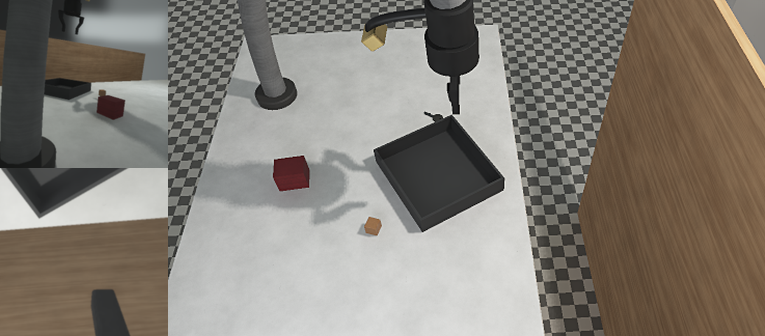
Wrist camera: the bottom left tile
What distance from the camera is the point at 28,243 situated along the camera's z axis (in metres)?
0.999

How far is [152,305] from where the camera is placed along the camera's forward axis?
0.791 m

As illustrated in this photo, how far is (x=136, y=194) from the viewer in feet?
1.351

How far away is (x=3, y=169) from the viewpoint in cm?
33.1

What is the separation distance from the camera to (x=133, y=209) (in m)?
0.425

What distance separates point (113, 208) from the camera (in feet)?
1.379

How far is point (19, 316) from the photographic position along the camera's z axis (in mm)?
759

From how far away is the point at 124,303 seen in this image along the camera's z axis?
31.33 inches
